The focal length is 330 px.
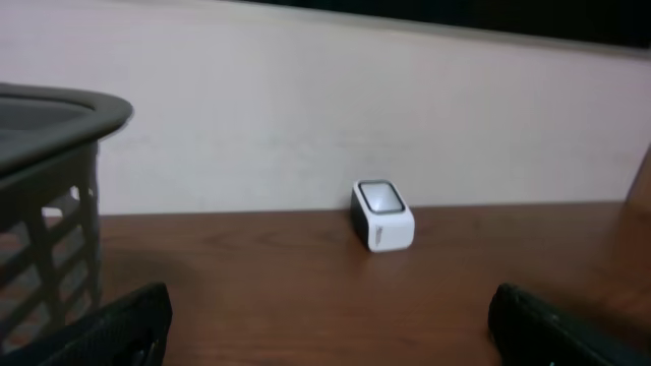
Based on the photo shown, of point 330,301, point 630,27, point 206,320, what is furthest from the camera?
point 630,27

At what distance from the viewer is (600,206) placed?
2.765 feet

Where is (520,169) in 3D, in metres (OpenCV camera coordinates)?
(0.461, -0.034, 0.786)

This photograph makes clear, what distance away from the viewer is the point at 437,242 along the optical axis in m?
0.61

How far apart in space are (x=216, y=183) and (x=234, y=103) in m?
0.15

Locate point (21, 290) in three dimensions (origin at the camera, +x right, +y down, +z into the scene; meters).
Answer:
(-0.138, 0.048, 0.147)

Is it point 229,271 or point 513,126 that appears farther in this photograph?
point 513,126

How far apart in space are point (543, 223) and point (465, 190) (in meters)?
0.18

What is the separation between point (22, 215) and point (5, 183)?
0.03 meters

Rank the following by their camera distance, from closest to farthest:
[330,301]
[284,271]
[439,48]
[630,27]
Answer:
[330,301], [284,271], [439,48], [630,27]

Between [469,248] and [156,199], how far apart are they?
1.906ft

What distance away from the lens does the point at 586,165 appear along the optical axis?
0.83 m

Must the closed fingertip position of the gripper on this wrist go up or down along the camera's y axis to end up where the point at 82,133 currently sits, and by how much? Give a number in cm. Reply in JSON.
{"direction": "up", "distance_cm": 5.7}

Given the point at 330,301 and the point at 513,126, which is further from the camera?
the point at 513,126

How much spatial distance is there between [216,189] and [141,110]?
0.18 meters

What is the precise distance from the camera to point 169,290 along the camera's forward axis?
1.427ft

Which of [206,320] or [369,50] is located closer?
[206,320]

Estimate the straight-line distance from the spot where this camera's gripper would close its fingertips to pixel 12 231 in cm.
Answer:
13.7

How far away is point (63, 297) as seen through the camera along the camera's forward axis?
0.18 metres

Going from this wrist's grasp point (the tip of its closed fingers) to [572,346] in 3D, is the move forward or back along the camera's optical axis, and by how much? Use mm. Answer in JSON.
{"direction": "back", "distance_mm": 31}

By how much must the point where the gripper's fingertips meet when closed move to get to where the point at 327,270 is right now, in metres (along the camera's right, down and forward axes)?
(0.000, 0.100, 0.410)

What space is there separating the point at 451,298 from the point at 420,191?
12.02 inches

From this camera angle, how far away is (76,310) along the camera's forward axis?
19.3 centimetres

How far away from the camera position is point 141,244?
20.46 inches

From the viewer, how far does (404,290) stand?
0.48 m

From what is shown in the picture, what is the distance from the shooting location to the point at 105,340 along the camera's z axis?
0.225 ft

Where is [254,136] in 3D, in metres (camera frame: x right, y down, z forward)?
(-0.133, -0.086, 0.604)
